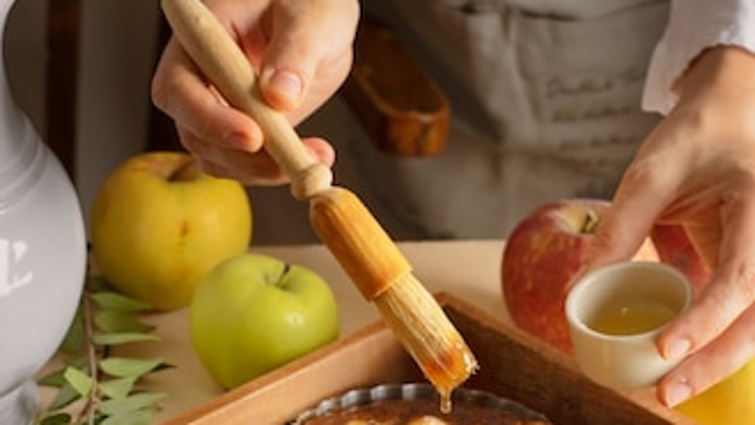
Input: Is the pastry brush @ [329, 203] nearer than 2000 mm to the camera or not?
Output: yep
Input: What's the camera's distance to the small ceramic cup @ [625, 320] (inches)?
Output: 44.8 in
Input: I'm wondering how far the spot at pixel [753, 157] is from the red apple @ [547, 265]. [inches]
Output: 4.5 in
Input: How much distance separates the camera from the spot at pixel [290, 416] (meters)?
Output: 1.139 m
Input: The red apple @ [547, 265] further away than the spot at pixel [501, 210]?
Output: nope
